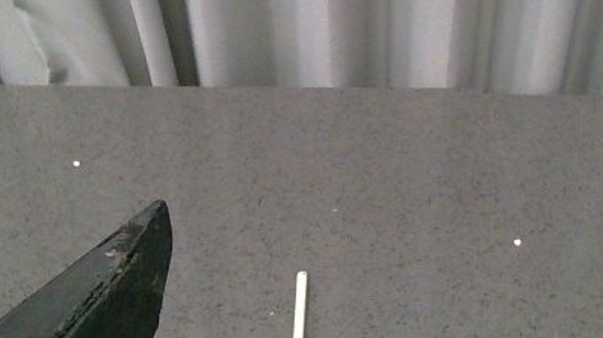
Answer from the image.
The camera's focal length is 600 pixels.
Measured sideways from the fingers, the position of the stick is 2.0 inches to the left.
On the wrist cam picture, the stick is away from where the fingers aim, vertically, by 11.2 inches down.
Ignoring sideways offset, the stick is ahead of the fingertips along the gripper's axis by 9.5 inches.
